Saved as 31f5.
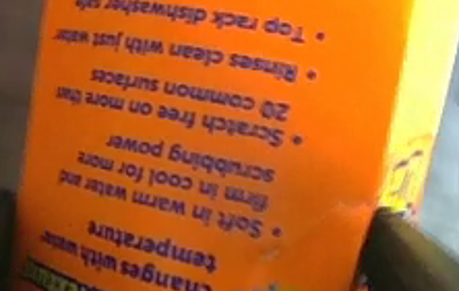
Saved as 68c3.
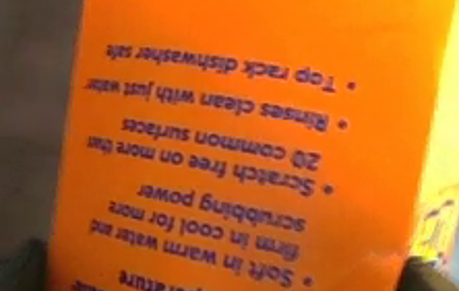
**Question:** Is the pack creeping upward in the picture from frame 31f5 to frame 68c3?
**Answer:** no

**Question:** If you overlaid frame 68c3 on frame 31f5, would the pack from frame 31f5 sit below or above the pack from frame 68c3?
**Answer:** above

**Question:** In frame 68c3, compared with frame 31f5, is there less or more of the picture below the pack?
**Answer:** less

